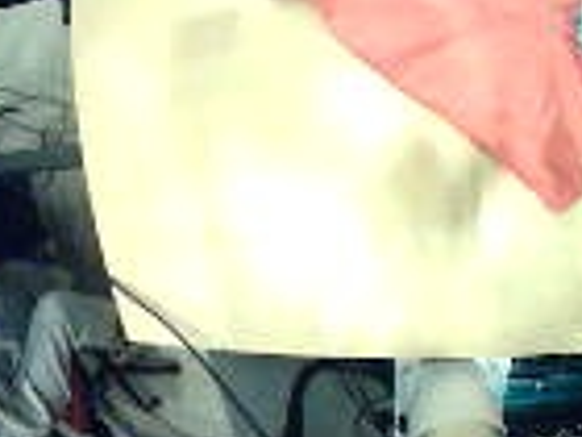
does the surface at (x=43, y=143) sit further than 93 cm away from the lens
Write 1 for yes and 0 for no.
1
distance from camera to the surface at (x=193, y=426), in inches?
55.5 in.
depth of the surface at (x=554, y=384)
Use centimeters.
27.2 cm.
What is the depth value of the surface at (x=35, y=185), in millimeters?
1564 mm.
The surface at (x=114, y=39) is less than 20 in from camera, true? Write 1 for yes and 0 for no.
1
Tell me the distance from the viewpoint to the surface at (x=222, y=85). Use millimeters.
302 mm.
